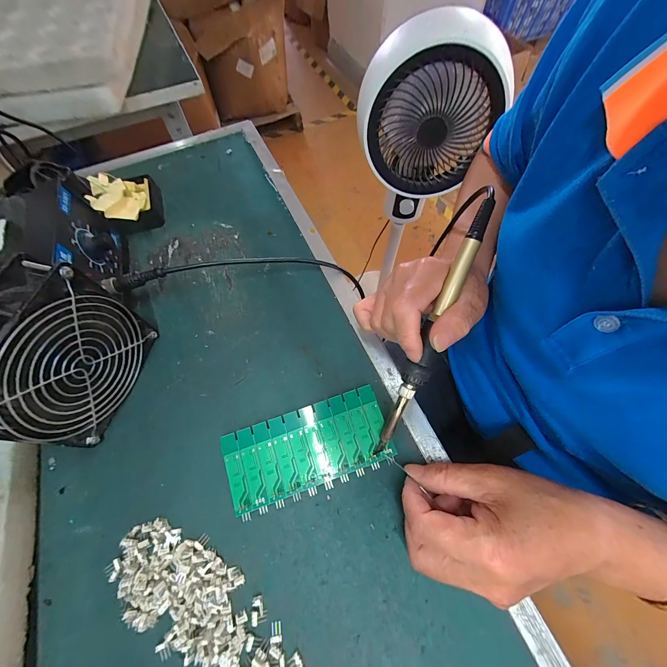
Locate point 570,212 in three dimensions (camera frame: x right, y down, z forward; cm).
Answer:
(16.3, -8.3, 20.3)

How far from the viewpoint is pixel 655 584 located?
0.572ft

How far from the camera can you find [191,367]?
29.5cm

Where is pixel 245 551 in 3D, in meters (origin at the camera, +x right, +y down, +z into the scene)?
(-0.068, 0.169, 0.229)

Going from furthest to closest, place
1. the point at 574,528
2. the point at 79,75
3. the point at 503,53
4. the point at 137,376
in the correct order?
the point at 503,53 → the point at 79,75 → the point at 137,376 → the point at 574,528

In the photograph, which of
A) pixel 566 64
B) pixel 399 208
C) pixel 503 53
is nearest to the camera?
pixel 566 64

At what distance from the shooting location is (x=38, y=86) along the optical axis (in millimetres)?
431

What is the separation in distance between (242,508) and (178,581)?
0.061m

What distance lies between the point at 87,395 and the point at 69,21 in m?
0.620

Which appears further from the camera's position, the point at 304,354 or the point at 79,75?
the point at 79,75

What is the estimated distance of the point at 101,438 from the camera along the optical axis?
26.4 cm

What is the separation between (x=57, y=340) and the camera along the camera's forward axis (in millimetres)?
212

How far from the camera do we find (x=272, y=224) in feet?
1.221

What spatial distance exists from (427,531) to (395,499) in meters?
0.064

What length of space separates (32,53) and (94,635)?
699mm

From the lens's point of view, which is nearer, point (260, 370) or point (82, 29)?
point (260, 370)

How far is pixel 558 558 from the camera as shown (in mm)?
172

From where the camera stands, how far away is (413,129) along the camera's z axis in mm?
493

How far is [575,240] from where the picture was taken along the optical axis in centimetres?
20.4

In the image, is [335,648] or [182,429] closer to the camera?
[335,648]

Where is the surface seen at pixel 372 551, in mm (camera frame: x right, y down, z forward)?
(30, 168, 227)

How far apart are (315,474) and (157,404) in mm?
164

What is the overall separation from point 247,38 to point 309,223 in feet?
4.686
